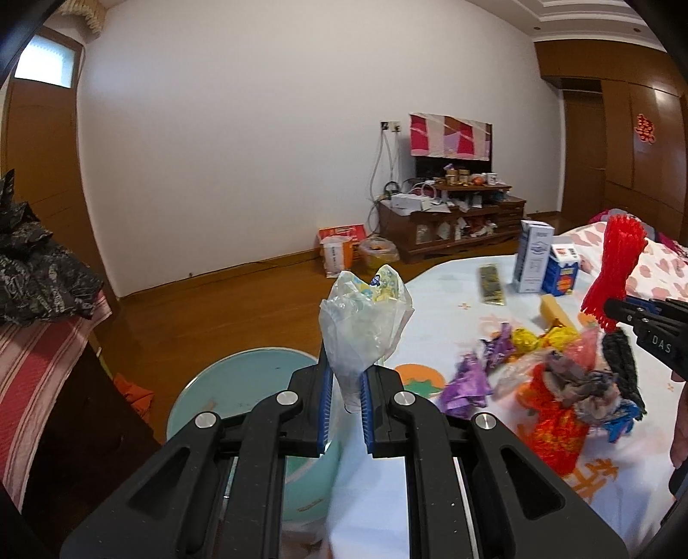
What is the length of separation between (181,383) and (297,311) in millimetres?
798

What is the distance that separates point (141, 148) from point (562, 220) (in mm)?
5155

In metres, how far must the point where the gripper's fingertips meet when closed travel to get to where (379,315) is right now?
0.04

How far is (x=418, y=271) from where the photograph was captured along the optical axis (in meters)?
1.85

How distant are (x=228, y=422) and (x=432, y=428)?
6.0 cm

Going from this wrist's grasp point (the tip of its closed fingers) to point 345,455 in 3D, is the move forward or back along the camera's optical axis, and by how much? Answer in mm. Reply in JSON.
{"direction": "forward", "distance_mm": 105}

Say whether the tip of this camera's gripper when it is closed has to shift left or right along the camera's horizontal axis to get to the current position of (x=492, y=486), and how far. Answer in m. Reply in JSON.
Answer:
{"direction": "right", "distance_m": 0.036}

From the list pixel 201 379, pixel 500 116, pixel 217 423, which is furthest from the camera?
pixel 500 116

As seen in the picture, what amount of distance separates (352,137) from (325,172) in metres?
0.36

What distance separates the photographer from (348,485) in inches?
7.89

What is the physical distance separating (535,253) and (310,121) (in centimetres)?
185.5

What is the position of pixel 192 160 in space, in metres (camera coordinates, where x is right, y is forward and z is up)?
(-1.099, 1.551, 0.888)

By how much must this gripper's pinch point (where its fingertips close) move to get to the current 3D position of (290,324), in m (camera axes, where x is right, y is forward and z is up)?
(-0.299, 1.330, -0.201)

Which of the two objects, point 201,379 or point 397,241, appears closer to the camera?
point 201,379

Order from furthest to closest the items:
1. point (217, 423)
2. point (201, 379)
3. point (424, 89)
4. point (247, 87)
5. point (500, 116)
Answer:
point (500, 116)
point (424, 89)
point (247, 87)
point (201, 379)
point (217, 423)

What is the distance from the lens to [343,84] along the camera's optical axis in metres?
1.64

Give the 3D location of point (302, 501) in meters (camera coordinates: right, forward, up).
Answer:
(-0.049, 0.230, -0.256)

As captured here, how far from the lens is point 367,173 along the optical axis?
2036 mm

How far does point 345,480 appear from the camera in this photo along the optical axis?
207 mm

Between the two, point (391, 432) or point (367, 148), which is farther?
point (367, 148)

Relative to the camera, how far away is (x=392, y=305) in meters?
0.10

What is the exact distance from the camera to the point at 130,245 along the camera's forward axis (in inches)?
63.56

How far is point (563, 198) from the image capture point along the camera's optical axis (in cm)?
306.5

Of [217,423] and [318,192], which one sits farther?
[318,192]

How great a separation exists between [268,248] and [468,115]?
91.04 inches

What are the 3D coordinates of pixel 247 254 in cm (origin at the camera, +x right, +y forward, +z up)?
(-78.1, 202.9, 22.6)

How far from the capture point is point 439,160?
6.592 feet
